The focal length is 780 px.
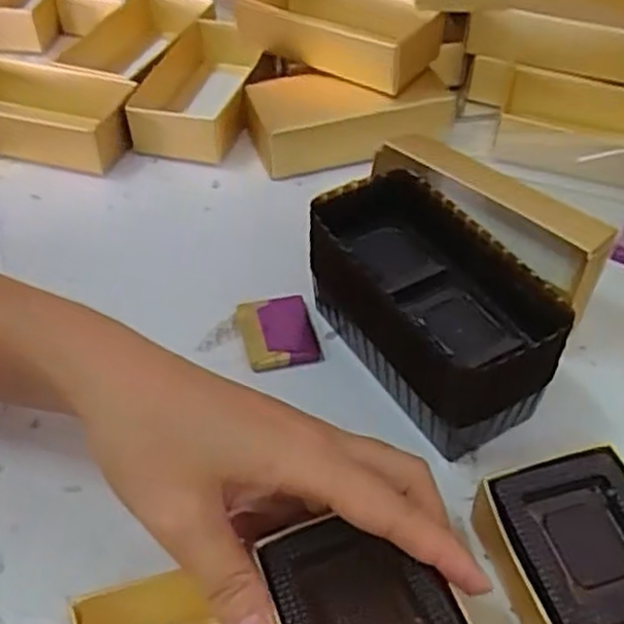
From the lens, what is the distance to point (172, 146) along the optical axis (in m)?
0.459

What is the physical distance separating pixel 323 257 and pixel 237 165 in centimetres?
14.7

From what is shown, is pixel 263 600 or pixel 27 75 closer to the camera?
pixel 263 600

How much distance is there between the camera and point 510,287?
31.7cm

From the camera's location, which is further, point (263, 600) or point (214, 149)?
point (214, 149)

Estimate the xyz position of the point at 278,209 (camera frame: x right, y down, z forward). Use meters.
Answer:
(-0.019, -0.059, 0.449)

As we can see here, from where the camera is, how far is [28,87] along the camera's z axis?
1.633 ft

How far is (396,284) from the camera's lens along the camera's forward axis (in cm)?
33.0

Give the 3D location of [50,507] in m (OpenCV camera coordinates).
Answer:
(-0.103, 0.077, 0.309)

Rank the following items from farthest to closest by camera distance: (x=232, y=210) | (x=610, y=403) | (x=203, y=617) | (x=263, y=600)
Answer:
1. (x=232, y=210)
2. (x=610, y=403)
3. (x=203, y=617)
4. (x=263, y=600)

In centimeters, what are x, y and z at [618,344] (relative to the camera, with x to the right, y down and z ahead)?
(14.5, 1.5, 36.3)

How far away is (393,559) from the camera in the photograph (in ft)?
0.832

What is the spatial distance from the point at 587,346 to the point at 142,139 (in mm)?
276

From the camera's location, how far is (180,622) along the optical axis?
0.269 m

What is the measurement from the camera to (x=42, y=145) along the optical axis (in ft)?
1.474

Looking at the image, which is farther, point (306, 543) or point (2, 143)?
point (2, 143)

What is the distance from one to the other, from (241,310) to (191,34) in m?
0.252

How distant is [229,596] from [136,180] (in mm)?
275

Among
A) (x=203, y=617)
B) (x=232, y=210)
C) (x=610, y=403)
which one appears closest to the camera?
(x=203, y=617)

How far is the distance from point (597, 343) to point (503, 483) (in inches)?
4.60

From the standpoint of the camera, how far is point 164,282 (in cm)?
44.8

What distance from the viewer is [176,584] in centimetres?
27.0

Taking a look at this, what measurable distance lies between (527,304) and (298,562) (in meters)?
0.138
